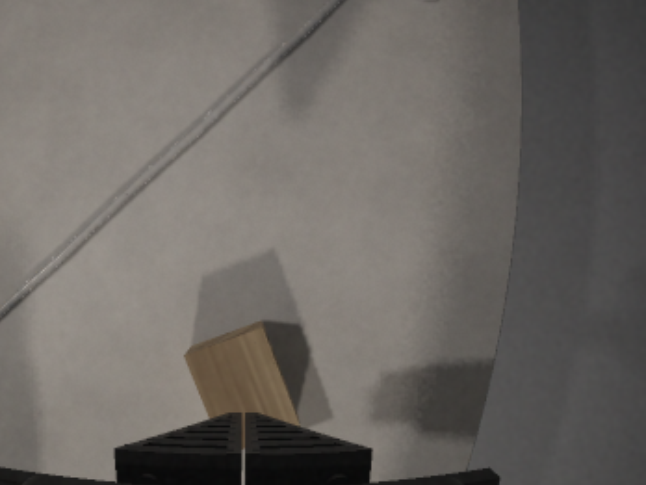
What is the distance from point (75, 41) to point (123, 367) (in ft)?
0.530

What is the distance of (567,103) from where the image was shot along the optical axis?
1064mm

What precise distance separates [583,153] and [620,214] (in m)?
0.191

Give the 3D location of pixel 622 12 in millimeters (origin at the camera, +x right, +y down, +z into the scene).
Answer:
(931, -676, 1115)

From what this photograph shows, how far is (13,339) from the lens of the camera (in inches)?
7.38

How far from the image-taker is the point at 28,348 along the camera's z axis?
0.618 ft

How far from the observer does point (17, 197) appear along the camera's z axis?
190 mm

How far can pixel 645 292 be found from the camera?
1086 mm

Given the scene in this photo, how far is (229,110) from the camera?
0.674 feet

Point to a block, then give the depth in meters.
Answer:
(240,376), 0.181 meters

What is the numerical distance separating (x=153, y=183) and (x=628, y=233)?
1.255 m

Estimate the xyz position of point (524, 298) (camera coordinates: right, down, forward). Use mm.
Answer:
(472, 124, 1028)

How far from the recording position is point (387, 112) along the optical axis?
215 mm

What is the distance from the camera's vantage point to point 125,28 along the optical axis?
0.654 ft
